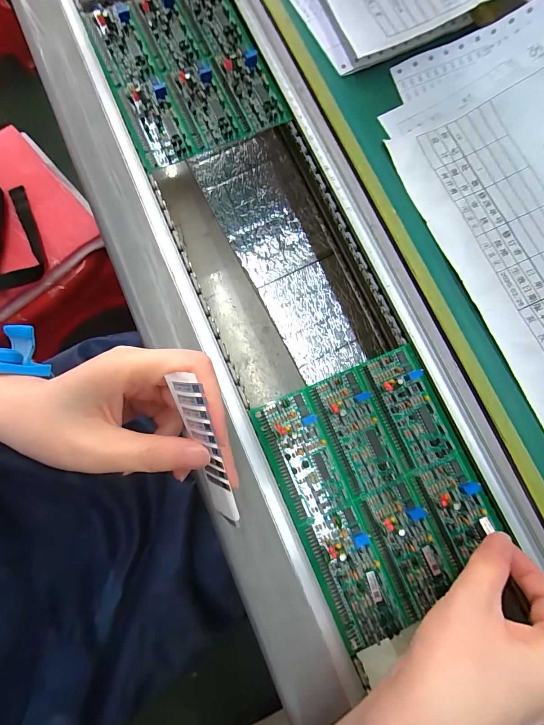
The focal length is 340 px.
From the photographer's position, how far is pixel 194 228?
0.385 metres

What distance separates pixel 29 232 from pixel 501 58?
0.644 m

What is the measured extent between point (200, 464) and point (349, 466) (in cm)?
11.5

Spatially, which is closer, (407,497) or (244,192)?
(407,497)

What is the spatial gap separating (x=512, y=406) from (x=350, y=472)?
0.120 meters

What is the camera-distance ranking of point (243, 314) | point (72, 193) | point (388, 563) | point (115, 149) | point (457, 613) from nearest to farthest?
point (457, 613) → point (388, 563) → point (115, 149) → point (243, 314) → point (72, 193)

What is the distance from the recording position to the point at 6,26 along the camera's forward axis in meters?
1.014

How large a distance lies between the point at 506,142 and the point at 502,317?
13.9 cm

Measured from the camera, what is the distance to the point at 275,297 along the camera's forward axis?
36.0 centimetres

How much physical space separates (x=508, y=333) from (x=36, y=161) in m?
0.713

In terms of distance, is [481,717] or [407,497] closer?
[481,717]

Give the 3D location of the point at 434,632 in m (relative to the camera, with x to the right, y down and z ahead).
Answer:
(0.080, 0.133, 0.169)

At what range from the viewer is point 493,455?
0.232 meters

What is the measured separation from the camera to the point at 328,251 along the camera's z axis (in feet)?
1.198

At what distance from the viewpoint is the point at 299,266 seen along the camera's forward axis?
14.41 inches

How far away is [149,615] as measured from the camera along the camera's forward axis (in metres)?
0.313

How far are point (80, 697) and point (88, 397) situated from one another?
11.50 inches

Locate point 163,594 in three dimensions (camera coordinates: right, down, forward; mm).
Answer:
(-101, 216, 319)

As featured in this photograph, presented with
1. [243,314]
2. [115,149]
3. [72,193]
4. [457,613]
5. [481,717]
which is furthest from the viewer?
[72,193]

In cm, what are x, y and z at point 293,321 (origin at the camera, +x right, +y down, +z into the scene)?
(2.3, -4.2, 35.4)

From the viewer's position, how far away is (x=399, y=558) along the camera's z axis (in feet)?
0.746

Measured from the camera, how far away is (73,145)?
0.903ft
